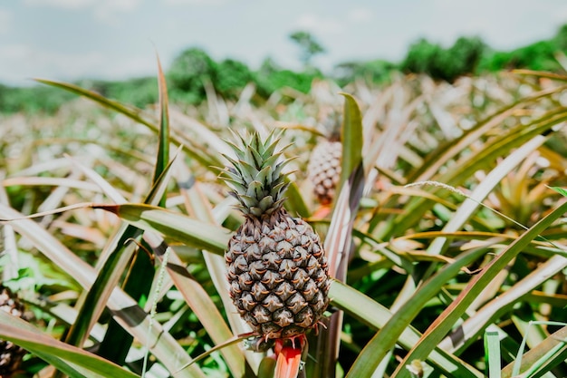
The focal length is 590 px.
[request] What does the pineapple seen at [272, 248] measure lengthwise? Report lengths in millimeters.
[reply] Approximately 243 mm.
[request] How much jaw opening does the pineapple crown seen at [256, 174] require? Report lengths in millimeters.
[reply] 81 mm
[request] the depth at the pineapple seen at [272, 248]? Report lengths in millimeters.
[reply] Looks like 685 mm.
[request] Width across the pineapple seen at [272, 248], please. Report lengths in millimeters.
[reply] roughly 110 mm
[request] how far away is the pineapple crown seen at [256, 174] from the spiky pineapple leaf seen at [163, 130]
Report lengths in millimeters.
[reply] About 258 mm apart.
